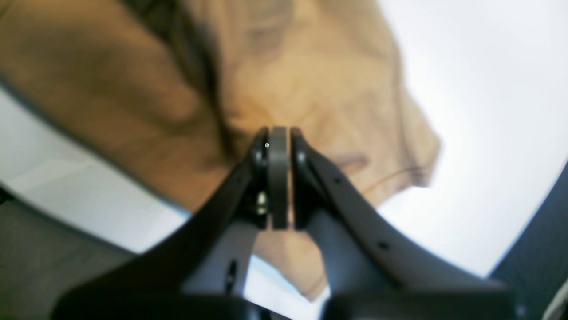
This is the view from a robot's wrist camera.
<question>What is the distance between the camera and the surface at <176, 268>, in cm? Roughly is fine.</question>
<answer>5</answer>
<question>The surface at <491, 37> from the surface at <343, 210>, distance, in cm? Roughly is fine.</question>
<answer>28</answer>
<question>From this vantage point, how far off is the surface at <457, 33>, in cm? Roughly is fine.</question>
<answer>22</answer>
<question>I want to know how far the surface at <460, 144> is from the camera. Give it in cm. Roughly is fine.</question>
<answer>26</answer>
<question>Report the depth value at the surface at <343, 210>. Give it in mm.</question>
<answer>68</answer>
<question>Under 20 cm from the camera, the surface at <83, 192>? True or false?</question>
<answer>True</answer>
